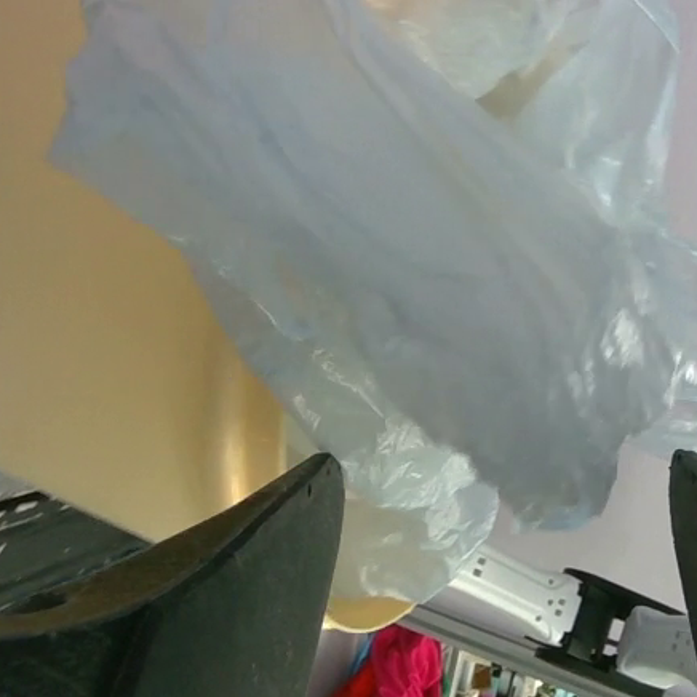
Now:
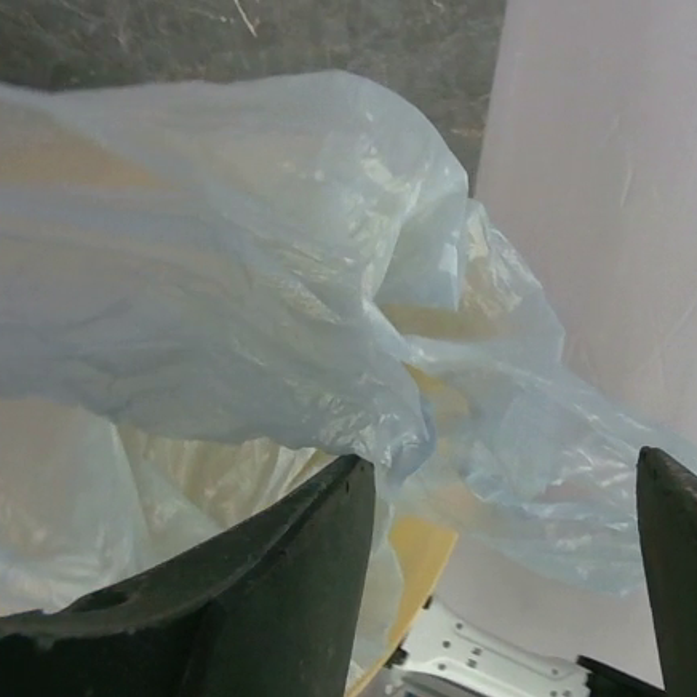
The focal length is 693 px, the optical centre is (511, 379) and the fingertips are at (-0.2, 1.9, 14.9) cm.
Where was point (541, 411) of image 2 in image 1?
[677, 290]
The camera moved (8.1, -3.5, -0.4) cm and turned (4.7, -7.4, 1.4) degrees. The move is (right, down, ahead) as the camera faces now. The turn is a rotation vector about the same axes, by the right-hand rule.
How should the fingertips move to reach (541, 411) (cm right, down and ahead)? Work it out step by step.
Same point in image 1: (677, 290)
Lens distortion: small
Corrected for the turn = (677, 290) rotated by (-4.7, 7.4, -1.4) degrees = (772, 340)
Disparity in x = 772 - 541 = 231 px
Pixels from centre = 772 - 511 = 261 px
Depth = (focal length * move right - pixels from centre * move ahead) / disparity = (693 * 8.1 - 261 * (-0.4)) / 231 = (5613.3 - (-104.4)) / 231 = 5717.7 / 231 = 24.8 cm
Right of the camera = (x - centre x) * depth / focal length = (541 - 511) * 24.8 / 693 = 1.1 cm
Down from the camera = (y - centre y) * depth / focal length = (411 - 379) * 24.8 / 693 = 1.1 cm
Offset = (right, down, depth) - fingertips = (1.1, 1.1, 24.8) - (-0.2, 1.9, 14.9) = (1.3, -0.8, 9.9) cm
If I closed now, would that point be between the fingertips? no
